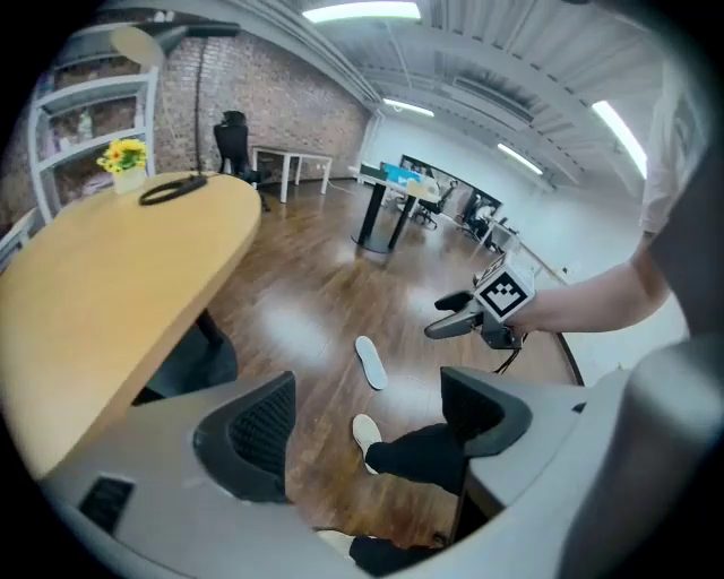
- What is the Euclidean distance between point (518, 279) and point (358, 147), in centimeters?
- Estimated: 649.8 cm.
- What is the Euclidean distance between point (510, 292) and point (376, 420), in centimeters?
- Estimated: 90.2 cm.
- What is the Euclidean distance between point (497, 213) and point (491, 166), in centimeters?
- Estimated: 161.0 cm.
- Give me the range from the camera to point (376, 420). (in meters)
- I'd estimate 0.761 m.
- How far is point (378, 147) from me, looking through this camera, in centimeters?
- Roughly 484.7 cm.
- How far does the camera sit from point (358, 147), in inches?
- Its depth is about 185.4 in.
